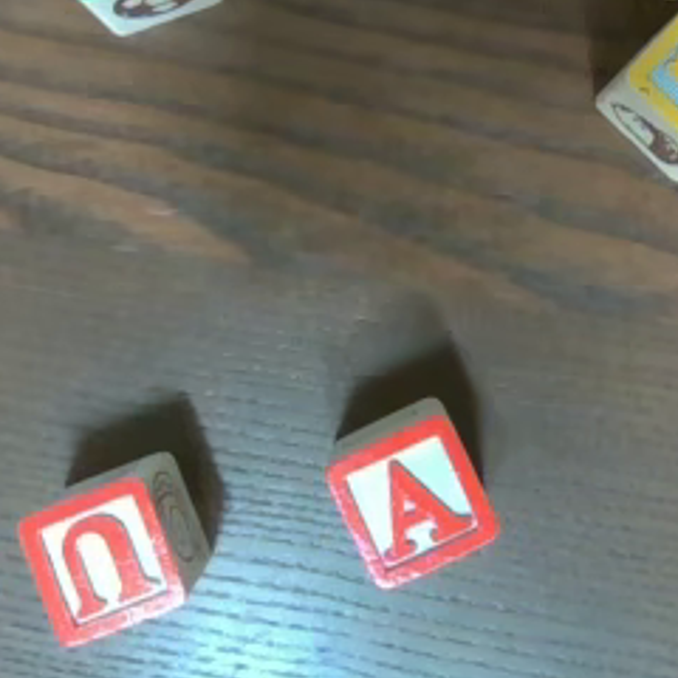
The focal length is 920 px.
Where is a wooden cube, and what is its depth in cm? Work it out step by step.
Position in the image: (117, 543)
Endpoints: (88, 480), (145, 619)
Apparent span = sqrt((145 - 88)**2 + (619 - 480)**2) = 150 px
Real span ~ 3.2 cm
Depth = focal length * real span / apparent span = 920 * 3.2 / 150 = 19.6 cm
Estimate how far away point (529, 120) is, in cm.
23.1
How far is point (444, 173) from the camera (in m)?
0.231
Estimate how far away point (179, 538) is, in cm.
20.7
